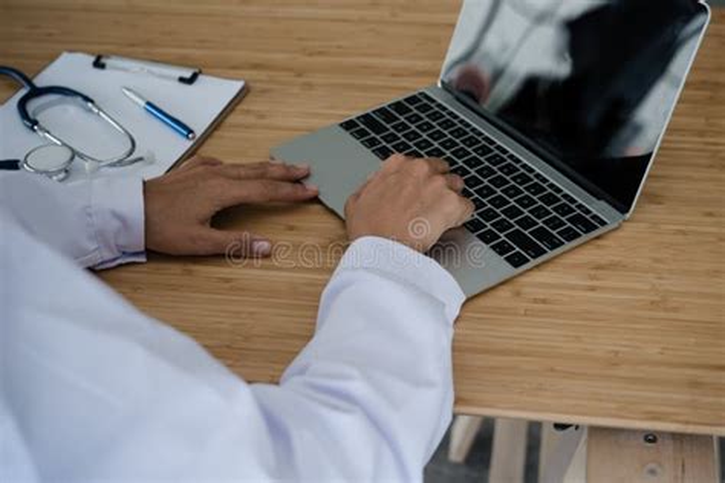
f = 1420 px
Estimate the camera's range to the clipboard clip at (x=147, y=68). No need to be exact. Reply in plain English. The clipboard clip at (x=147, y=68) lies at roughly 5 ft from the camera.
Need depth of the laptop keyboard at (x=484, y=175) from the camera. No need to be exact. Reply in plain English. The depth of the laptop keyboard at (x=484, y=175) is 5 ft.
